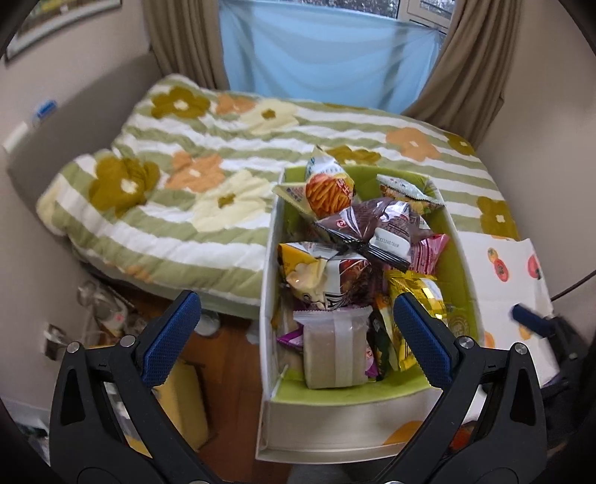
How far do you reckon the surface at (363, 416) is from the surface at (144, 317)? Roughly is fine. About 108 centimeters apart.
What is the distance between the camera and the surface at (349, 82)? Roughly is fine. I'd say 121 centimeters.
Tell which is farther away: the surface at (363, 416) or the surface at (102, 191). Looks like the surface at (102, 191).
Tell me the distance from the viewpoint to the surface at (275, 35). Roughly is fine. Around 99 centimeters.
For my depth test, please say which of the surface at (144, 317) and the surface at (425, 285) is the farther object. The surface at (144, 317), it's more distant.
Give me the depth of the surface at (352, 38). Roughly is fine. It's 97 centimeters away.
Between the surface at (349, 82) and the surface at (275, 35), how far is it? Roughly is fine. The distance is about 55 centimeters.
